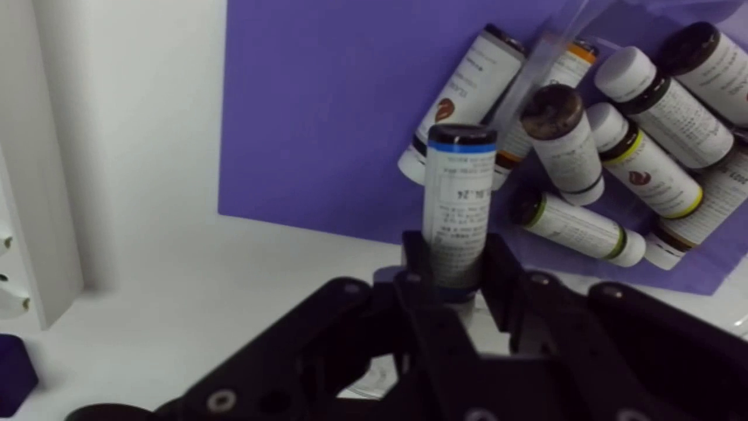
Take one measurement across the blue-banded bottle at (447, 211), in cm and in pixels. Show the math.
Real size ~ 2.3 cm
Opposite edges: (423, 209), (489, 216)
Size in the image = sqrt((489 - 423)**2 + (216 - 209)**2) = 66 px
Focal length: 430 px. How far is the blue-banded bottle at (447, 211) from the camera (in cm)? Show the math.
Depth = focal length * real size / size in the image = 430 * 2.3 / 66 = 15.0 cm
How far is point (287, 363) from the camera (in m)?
0.090
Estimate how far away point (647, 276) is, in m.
0.278
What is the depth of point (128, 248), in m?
0.261
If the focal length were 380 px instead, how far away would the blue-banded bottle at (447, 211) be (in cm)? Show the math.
Depth = focal length * real size / size in the image = 380 * 2.3 / 66 = 13.2 cm
